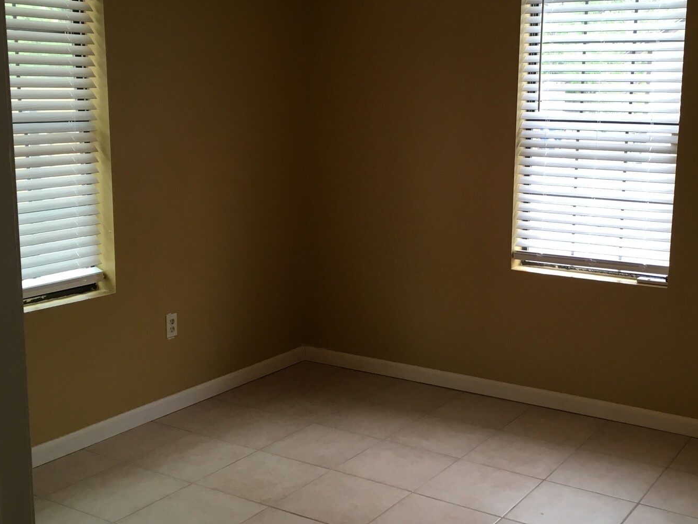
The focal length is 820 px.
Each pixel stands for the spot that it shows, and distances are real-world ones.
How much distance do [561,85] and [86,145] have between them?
2.19m

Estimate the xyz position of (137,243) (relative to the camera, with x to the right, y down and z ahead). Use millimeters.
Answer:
(-963, -85, 3872)

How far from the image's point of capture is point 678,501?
3.14m

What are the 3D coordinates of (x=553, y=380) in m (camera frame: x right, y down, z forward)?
(1.04, 0.60, 4.11)

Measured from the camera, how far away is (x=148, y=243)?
3.93 meters

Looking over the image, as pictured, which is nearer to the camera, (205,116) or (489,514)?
(489,514)

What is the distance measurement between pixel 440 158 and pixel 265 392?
61.0 inches

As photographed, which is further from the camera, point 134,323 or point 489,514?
point 134,323

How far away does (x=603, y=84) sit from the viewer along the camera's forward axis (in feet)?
12.3

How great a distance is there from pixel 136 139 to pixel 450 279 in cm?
172

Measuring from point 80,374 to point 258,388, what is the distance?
3.51 ft

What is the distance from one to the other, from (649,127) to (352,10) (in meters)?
1.74

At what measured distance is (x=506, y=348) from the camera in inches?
167

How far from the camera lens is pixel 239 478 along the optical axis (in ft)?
11.3

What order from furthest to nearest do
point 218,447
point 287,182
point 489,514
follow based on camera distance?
point 287,182 → point 218,447 → point 489,514

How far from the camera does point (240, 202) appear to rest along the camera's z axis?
173 inches

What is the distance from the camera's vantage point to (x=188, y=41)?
3.98 m

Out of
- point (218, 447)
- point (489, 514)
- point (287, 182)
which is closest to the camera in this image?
point (489, 514)

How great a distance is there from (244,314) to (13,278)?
3.87 metres

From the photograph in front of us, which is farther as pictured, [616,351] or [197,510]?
[616,351]

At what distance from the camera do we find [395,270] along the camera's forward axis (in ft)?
14.9

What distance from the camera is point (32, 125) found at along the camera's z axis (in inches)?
136

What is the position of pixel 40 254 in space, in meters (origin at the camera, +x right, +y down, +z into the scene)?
(-1.27, -0.03, 3.55)
